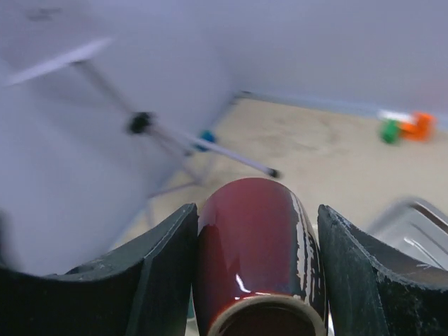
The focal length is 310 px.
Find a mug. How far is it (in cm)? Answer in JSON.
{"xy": [260, 296], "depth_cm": 11.0}
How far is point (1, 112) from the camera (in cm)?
64.5
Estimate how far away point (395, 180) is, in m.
0.589
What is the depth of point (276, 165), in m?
0.753
